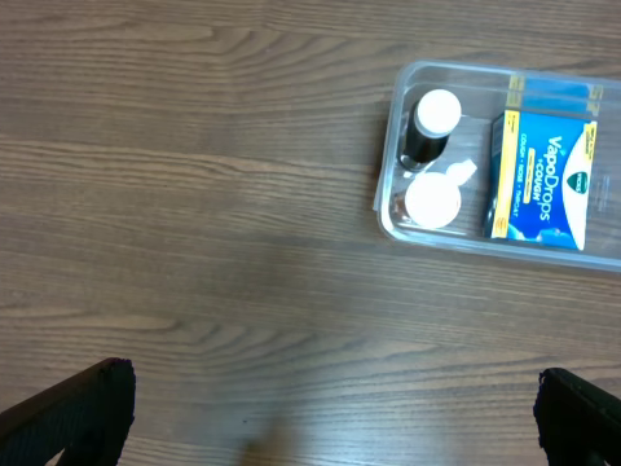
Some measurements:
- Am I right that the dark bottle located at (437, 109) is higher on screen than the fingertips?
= yes
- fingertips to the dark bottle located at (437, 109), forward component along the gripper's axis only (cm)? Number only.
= 22
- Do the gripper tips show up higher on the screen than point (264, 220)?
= no
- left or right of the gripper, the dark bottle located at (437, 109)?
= right
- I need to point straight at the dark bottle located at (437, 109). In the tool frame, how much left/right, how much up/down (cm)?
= right: 7, then up: 2
